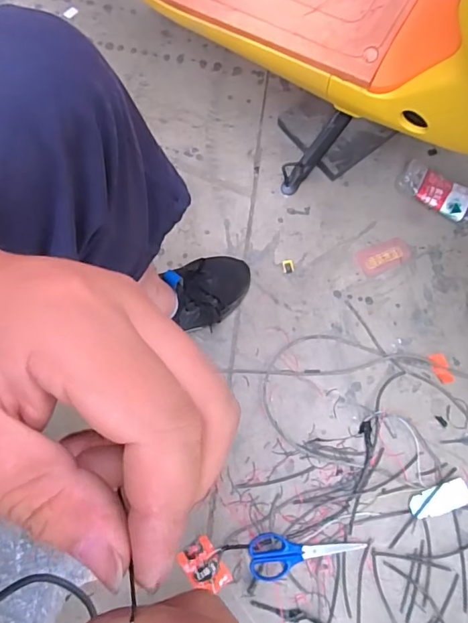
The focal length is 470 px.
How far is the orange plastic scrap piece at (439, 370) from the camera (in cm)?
75.4
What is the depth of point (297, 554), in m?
0.655
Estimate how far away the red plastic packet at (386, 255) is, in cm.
80.9
